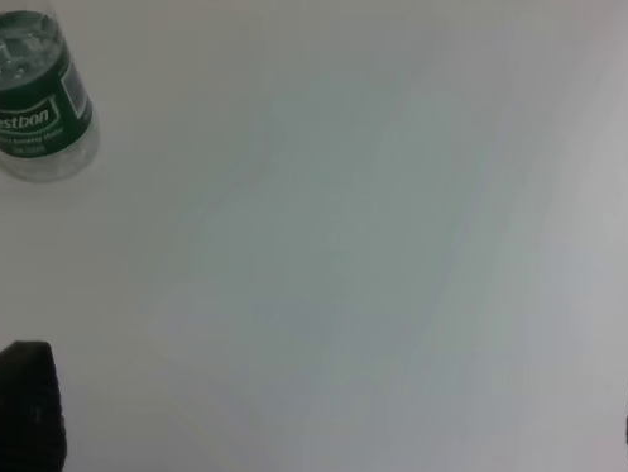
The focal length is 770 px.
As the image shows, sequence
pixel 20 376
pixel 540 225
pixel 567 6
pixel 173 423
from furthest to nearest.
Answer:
pixel 567 6 > pixel 540 225 > pixel 173 423 > pixel 20 376

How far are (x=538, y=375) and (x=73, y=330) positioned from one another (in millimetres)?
225

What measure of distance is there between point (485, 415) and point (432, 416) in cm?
2.5

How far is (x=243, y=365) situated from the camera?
0.370 m

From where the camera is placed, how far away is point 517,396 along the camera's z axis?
36.4 centimetres

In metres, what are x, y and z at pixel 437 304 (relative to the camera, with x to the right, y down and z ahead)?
(0.063, 0.035, 0.392)

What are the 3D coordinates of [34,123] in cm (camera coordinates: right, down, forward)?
(-13.7, -5.5, 38.3)

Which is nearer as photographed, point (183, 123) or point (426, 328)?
point (426, 328)

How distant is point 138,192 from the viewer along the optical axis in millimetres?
428

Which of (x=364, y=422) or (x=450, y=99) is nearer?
(x=364, y=422)

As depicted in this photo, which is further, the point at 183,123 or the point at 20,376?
the point at 183,123

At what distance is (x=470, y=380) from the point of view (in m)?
0.369

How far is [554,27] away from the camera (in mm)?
521

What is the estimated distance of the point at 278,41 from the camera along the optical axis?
50.5cm

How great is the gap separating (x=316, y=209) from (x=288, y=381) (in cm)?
10.3

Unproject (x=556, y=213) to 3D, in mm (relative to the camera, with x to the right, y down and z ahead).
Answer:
(136, -13, 428)

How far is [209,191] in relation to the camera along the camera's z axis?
0.430 m

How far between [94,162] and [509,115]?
249 millimetres

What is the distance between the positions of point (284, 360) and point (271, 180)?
0.367 feet

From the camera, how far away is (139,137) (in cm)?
45.2

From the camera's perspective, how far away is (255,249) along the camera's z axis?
0.409m

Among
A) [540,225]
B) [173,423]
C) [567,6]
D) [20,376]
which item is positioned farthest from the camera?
[567,6]

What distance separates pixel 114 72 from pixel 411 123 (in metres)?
0.187
